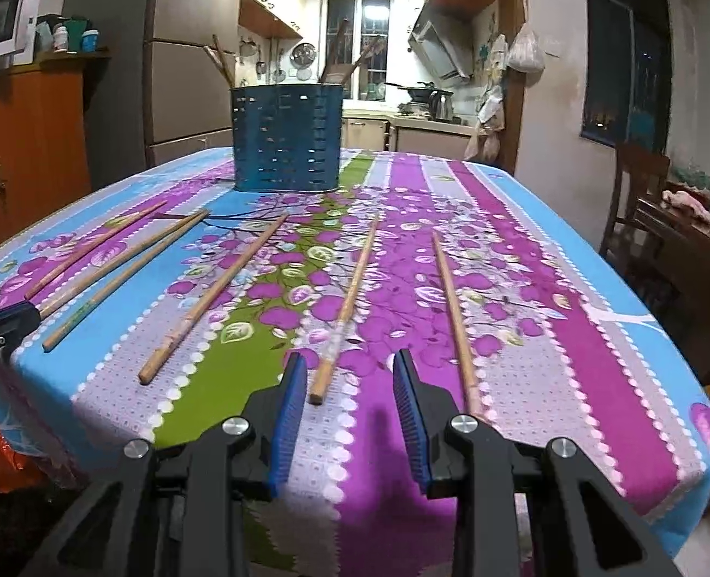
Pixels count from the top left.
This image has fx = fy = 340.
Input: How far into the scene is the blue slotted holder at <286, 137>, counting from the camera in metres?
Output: 0.38 metres
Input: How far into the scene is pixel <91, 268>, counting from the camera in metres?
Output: 0.23 metres
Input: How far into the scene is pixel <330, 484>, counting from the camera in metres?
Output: 0.11 metres
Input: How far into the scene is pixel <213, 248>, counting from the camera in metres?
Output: 0.27 metres
